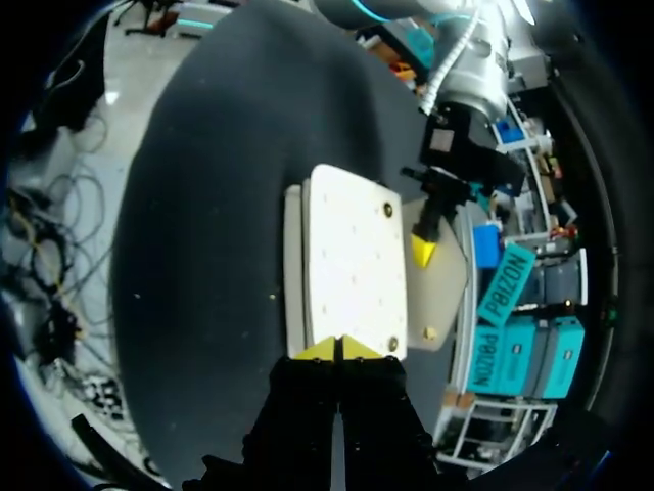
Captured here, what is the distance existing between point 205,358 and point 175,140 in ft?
0.64

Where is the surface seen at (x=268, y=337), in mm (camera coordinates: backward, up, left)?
(-188, -78, 66)

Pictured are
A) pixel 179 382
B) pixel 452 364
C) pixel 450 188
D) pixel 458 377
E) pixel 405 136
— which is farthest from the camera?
pixel 452 364

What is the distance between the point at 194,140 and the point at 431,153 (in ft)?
0.77

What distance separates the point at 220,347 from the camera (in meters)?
0.15

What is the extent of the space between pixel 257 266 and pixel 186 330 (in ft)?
0.29

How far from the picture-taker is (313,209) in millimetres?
168

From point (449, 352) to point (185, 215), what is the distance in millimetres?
659

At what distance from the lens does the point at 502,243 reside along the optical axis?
84.0 centimetres

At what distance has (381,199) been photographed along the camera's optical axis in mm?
226

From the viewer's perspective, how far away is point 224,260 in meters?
0.17

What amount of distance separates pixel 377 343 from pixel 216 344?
154 millimetres

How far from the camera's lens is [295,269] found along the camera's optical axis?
18.2cm

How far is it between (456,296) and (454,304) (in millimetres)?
10

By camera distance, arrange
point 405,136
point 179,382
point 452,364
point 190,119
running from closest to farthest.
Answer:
point 179,382, point 190,119, point 405,136, point 452,364

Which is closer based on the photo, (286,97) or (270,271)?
(270,271)

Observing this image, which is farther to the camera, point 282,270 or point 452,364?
point 452,364

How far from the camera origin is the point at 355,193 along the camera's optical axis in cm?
19.9

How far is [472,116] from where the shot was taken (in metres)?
0.15

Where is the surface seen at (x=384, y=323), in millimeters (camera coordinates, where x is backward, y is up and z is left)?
(-214, -72, -49)

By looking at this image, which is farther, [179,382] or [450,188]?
[450,188]

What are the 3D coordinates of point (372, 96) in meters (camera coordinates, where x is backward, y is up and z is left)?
(-0.359, 0.326, -0.072)

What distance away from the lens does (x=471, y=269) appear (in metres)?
0.82
